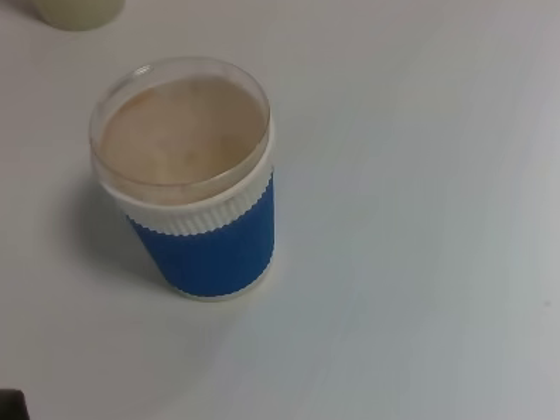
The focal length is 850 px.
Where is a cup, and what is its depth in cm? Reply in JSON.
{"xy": [207, 231], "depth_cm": 34.4}
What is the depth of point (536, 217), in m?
0.428
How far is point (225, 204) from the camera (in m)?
0.335
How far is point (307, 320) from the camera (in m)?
0.392
